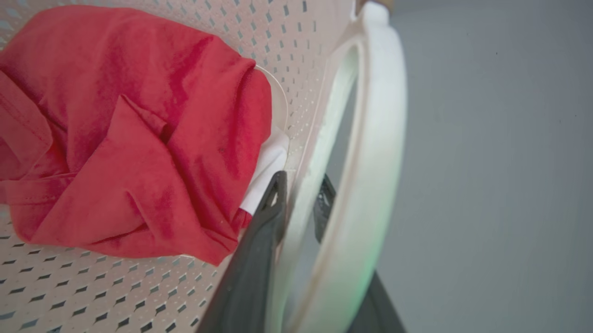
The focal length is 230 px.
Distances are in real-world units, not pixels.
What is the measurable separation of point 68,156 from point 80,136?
16 millimetres

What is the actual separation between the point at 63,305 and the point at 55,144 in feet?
0.337

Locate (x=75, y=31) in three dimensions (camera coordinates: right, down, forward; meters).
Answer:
(-0.153, -0.093, 0.151)

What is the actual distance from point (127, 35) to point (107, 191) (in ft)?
0.365

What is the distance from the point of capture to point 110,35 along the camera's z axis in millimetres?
154

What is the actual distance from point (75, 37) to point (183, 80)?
0.242 feet

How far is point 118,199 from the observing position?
0.147m

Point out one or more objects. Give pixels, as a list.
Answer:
- white loop handle (370, 162)

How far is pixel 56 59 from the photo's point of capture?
0.147 meters

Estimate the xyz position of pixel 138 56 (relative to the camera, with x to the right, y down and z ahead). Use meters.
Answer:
(-0.115, -0.079, 0.165)

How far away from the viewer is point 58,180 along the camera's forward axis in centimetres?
14.8

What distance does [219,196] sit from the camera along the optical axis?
6.95 inches

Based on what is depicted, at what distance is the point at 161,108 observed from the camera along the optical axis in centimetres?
17.3

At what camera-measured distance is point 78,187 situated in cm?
14.8

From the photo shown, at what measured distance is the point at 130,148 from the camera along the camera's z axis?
6.22 inches
